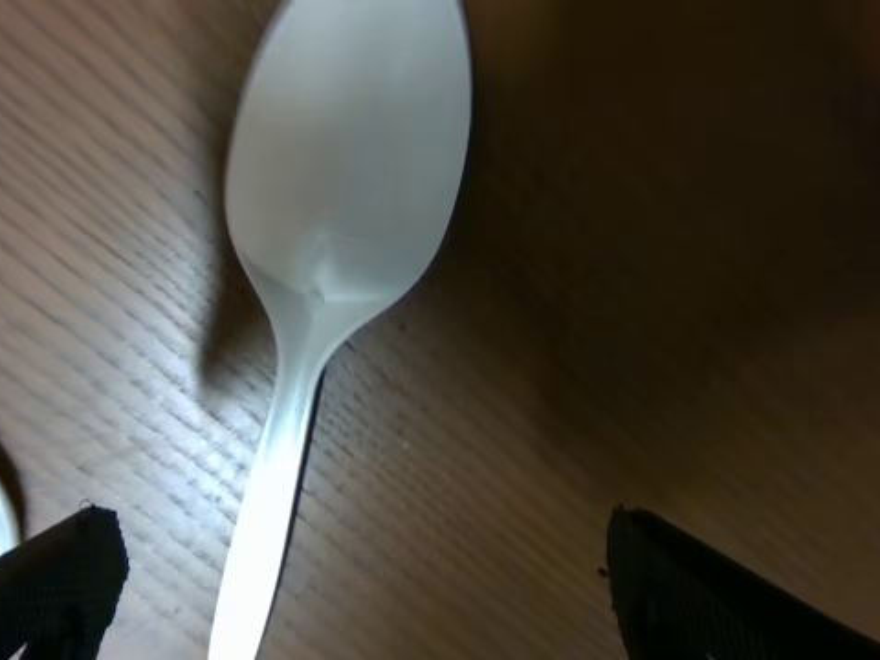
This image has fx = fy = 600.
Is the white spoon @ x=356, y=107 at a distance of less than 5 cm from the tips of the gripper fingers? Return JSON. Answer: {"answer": false}
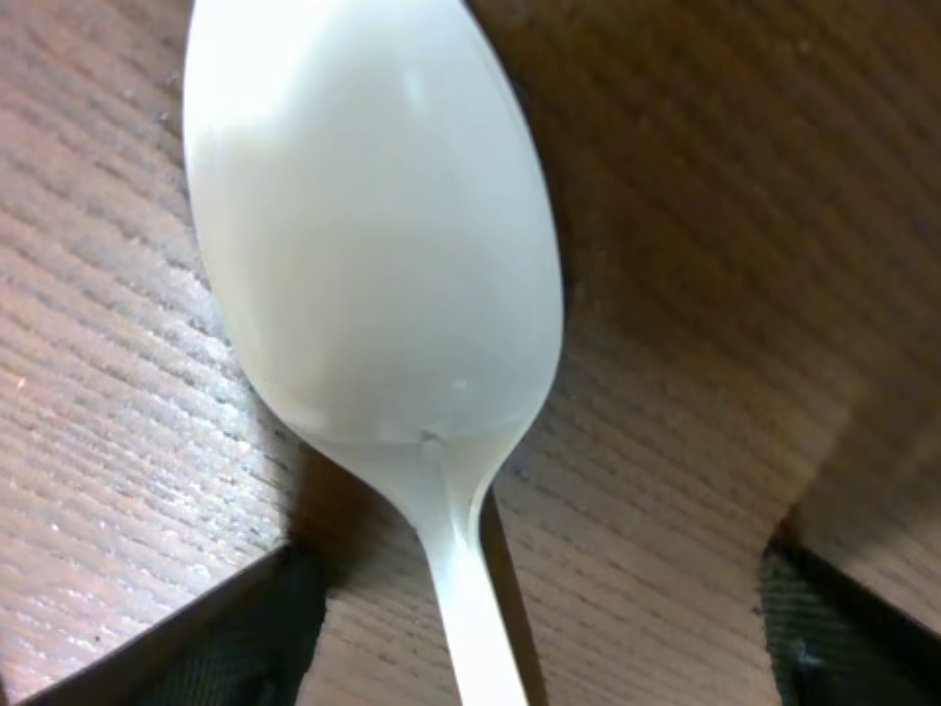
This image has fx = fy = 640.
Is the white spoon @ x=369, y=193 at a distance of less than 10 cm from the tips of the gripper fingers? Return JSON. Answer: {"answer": true}
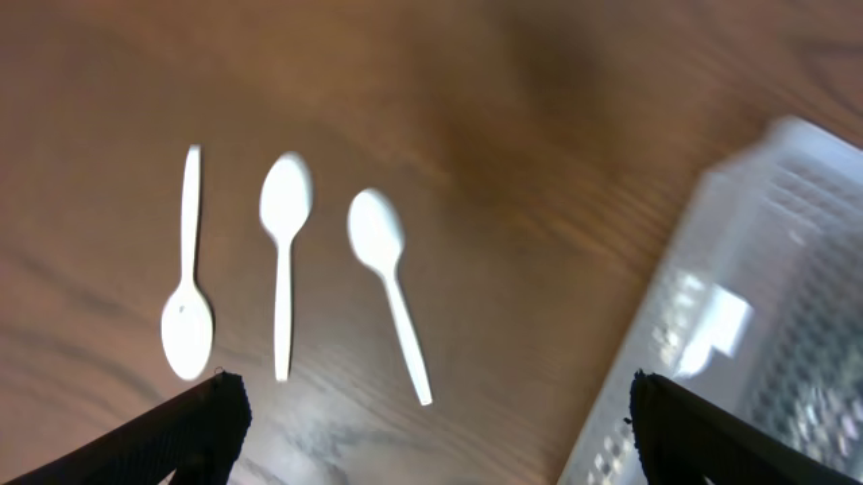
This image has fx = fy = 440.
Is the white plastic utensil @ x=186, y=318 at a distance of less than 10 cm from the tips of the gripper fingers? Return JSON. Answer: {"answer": false}
